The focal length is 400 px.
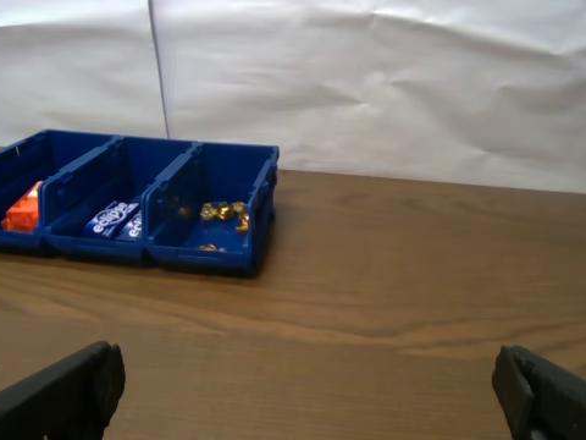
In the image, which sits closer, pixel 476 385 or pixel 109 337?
pixel 476 385

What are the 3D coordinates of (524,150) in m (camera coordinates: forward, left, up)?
(0.558, -0.333, 0.099)

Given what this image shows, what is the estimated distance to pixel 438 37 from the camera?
498 mm

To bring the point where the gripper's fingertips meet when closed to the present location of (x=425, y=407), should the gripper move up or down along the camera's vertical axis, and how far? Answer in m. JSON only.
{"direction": "down", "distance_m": 0.099}

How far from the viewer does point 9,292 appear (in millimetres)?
367

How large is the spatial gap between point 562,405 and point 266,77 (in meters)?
0.541

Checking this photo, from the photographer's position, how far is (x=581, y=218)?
51.9 centimetres

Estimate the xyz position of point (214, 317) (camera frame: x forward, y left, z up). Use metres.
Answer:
(0.345, 0.067, -0.083)

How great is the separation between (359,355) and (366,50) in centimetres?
38.9

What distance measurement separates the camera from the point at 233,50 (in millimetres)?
543

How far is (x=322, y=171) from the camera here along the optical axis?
0.615 m

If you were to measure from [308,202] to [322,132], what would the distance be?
0.380ft

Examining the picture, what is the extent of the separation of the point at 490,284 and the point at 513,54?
308 millimetres

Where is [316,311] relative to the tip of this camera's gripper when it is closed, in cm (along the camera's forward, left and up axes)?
(25.5, -1.6, -4.9)

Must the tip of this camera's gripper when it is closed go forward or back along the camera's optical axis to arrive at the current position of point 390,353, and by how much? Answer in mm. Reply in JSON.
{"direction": "forward", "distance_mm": 214}

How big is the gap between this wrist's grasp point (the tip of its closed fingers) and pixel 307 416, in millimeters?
195

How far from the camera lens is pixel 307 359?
1.007ft

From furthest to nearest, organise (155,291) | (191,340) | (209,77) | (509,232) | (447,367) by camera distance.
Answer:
(209,77) > (509,232) > (155,291) > (191,340) > (447,367)

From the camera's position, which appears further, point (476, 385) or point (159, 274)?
point (159, 274)

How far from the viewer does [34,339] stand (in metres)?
0.321

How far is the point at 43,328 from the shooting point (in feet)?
1.085

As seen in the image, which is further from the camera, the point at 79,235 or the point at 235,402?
the point at 79,235

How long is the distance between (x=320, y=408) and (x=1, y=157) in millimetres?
418

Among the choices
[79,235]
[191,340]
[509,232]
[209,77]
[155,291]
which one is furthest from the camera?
[209,77]

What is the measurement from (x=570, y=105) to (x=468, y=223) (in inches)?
8.74

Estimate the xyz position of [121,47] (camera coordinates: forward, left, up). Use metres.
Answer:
(0.563, 0.236, 0.238)

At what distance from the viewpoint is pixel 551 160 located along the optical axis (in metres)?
0.561
